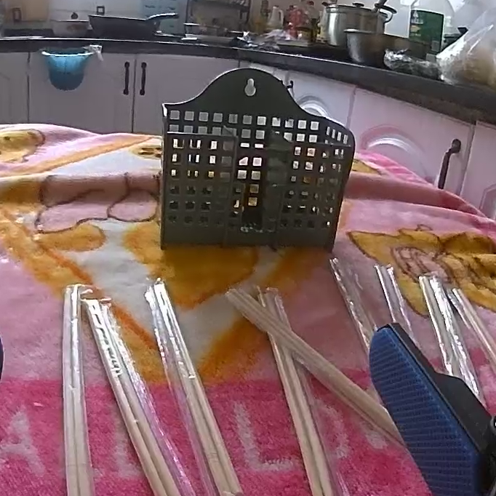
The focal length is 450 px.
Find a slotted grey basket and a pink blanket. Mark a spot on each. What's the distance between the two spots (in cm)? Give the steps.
Slotted grey basket: at (254, 169), depth ≈ 40.2 cm
Pink blanket: at (23, 212), depth ≈ 46.2 cm
Gap across the image ≈ 23.8 cm
Depth gap = 46.2 − 40.2 = 6.0 cm
Distance = √(gap across the image² + depth gap²) = √(23.8² + 6.0²) = 24.5 cm
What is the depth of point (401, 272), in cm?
39.4
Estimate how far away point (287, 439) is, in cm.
21.0
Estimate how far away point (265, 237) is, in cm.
42.4
